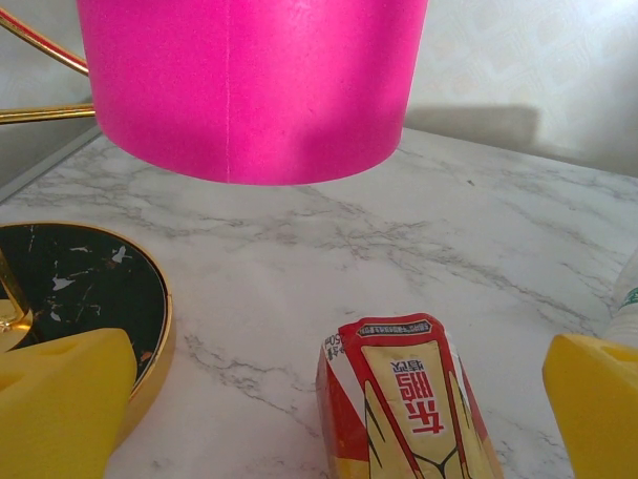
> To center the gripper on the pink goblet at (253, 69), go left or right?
I'd say left.
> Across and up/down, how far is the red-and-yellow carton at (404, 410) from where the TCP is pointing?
Just 0.9 in right and 2.1 in down.
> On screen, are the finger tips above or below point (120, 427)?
The finger tips appear above point (120, 427) in the image.
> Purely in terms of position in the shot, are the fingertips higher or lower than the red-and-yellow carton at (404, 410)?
In the shot, the fingertips appear higher than the red-and-yellow carton at (404, 410).
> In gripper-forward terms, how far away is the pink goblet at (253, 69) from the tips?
0.6 in more.
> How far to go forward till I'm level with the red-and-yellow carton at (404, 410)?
1.0 in from the fingertips.
